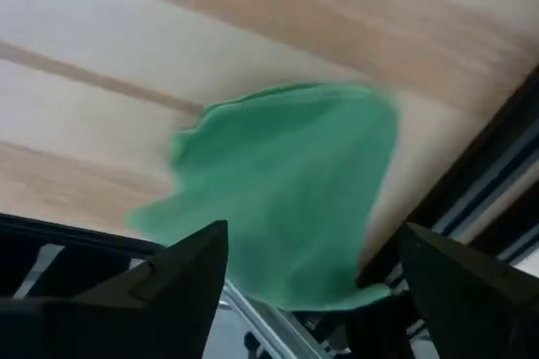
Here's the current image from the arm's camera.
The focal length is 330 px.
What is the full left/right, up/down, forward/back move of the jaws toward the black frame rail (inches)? Right by 3.9 in, up by 1.0 in, forward by 1.9 in.
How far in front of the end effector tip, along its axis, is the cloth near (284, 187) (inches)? 2.5 in.
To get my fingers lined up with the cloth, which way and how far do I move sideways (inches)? Left by 0.4 in.
